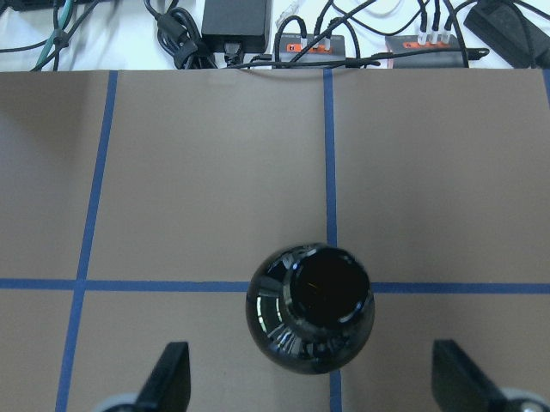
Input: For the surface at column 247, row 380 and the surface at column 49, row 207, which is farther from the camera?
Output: surface at column 49, row 207
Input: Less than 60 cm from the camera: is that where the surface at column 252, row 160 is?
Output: yes
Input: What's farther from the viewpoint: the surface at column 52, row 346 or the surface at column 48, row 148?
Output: surface at column 48, row 148
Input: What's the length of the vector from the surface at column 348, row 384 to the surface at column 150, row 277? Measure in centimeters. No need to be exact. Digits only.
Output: 21
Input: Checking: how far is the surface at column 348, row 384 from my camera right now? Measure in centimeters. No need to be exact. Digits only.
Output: 35
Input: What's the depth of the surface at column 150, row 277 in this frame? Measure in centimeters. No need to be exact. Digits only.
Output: 38
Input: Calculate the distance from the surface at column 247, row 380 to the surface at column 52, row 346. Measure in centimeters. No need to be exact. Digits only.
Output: 18
